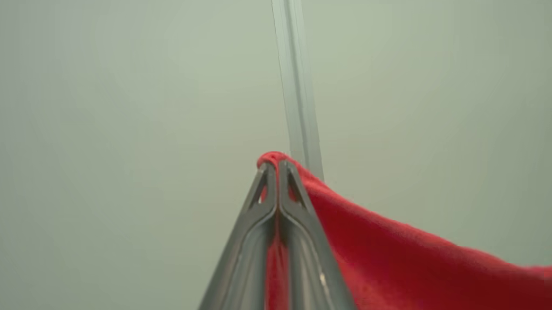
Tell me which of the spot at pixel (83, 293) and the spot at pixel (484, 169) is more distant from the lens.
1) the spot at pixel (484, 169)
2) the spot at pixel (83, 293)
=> 1
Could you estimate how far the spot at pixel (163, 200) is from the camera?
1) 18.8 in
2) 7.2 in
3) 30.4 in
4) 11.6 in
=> 1
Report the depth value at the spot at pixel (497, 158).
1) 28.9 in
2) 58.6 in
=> 1
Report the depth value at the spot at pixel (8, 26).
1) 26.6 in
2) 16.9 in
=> 2
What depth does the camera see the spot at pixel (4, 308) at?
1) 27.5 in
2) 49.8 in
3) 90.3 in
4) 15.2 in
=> 4
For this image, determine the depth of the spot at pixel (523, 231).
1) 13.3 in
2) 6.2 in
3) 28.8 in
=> 3
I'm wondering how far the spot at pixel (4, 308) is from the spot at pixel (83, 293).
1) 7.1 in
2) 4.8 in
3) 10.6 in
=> 2
